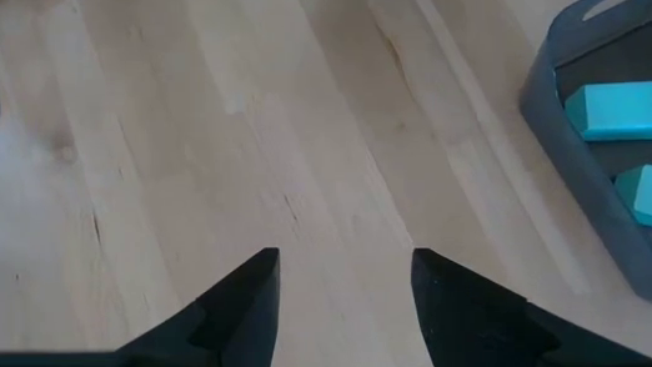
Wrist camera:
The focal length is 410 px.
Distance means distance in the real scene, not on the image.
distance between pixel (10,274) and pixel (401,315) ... 34.4 cm
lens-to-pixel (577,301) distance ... 28.0 cm
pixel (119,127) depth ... 35.1 cm
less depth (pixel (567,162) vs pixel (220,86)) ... pixel (567,162)
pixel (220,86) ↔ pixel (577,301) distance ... 31.4 cm
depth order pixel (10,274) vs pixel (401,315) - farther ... pixel (10,274)
